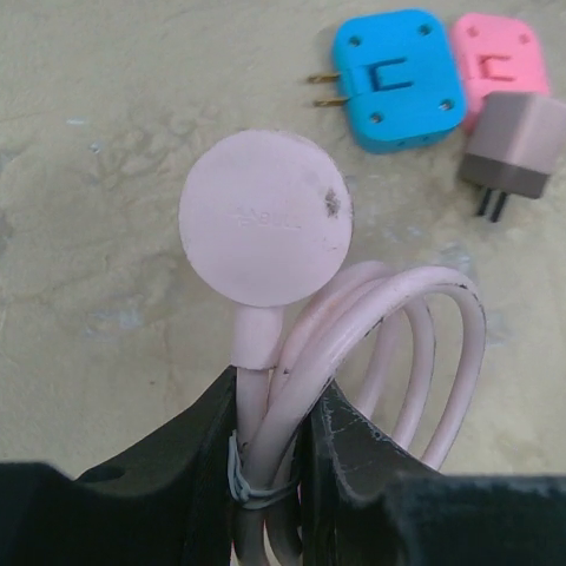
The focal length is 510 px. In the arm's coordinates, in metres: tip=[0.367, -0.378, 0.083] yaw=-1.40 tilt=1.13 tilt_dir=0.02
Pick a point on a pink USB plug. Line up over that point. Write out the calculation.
Pink USB plug: at (494, 41)
Going straight down, the gripper lands at: (278, 370)
Error right in the picture: about 0.128 m
Error up in the picture: about 0.186 m
Picture right, in the arm's axes = (cos(yaw), sin(yaw)) = (cos(-1.40), sin(-1.40)) = (0.170, -0.985)
Picture up, in the arm's axes = (-sin(yaw), cos(yaw)) = (0.985, 0.170)
Move = error right * picture right + error up * picture up = 0.128 * (0.170, -0.985) + 0.186 * (0.985, 0.170) = (0.205, -0.094) m
Target = tip + move = (0.367, -0.378) + (0.205, -0.094) = (0.572, -0.472) m
Distance to move = sqrt(0.205^2 + (-0.094)^2) = 0.226 m
Lined up before the move (within 0.02 m)? 0.226 >= 0.02, so no
